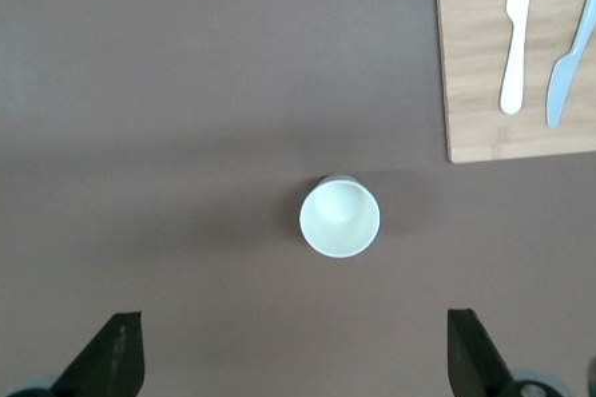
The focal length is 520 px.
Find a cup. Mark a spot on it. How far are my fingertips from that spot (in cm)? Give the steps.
Where the fingertips would meet: pixel (295, 318), depth ≈ 16.4 cm
Cup: pixel (340, 214), depth ≈ 56.1 cm
Forward = object depth − fingertip depth = 56.1 − 16.4 = 39.7 cm
Right of the fingertips ≈ 2.3 cm
Down from the fingertips ≈ 3.1 cm
Distance = √(forward² + right² + down²) = √(39.7² + 2.3² + 3.1²) = 39.9 cm
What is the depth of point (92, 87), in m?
0.569
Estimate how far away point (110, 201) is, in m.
0.582
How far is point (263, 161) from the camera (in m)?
0.576
